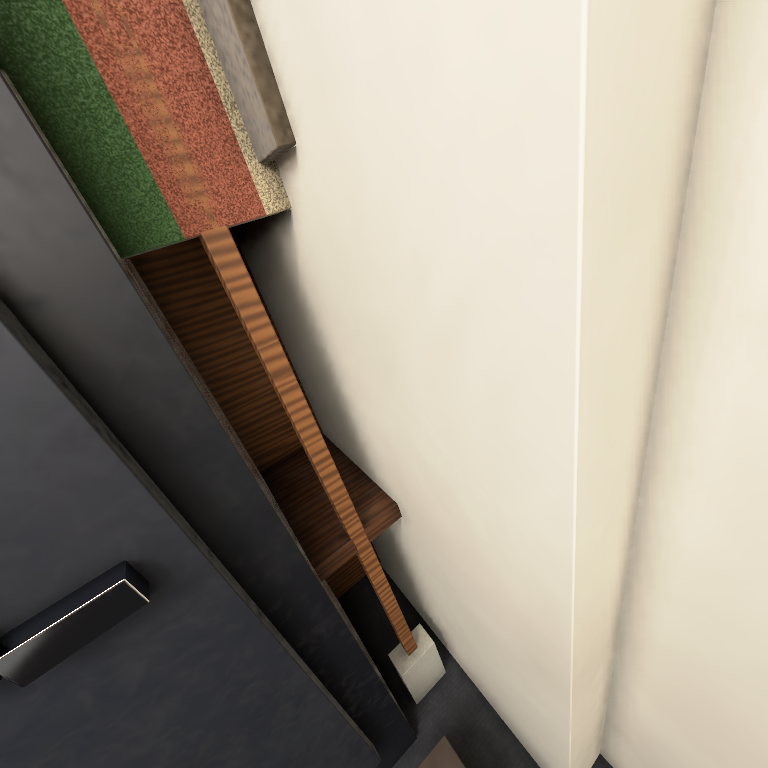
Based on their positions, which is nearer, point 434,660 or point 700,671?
point 700,671

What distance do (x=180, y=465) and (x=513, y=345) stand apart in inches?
13.68

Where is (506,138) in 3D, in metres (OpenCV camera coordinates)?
(0.062, -0.124, 0.172)

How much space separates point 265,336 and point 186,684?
422 millimetres

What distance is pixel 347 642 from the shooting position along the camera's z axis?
0.598 metres

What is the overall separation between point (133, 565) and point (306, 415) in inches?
9.95

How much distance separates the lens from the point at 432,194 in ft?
0.748

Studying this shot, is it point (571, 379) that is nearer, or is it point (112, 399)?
point (571, 379)

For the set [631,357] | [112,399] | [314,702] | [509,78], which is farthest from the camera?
[314,702]

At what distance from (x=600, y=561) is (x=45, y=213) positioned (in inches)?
22.38

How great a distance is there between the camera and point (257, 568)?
0.450m

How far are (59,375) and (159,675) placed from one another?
345 mm

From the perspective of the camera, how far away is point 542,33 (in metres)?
0.140

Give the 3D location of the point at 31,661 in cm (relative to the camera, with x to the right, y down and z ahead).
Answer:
(-29.0, 22.9, 28.0)

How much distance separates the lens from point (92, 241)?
0.898ft

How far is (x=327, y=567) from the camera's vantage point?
61.7 cm

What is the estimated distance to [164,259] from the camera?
0.640 metres

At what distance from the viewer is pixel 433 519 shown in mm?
544

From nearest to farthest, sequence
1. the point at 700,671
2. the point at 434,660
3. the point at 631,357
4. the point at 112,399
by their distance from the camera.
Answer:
the point at 631,357 → the point at 112,399 → the point at 700,671 → the point at 434,660

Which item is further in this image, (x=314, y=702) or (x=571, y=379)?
(x=314, y=702)

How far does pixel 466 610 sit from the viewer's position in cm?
64.2

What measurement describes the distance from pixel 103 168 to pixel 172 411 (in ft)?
0.766

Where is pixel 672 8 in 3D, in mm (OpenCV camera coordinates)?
(132, -172, 156)
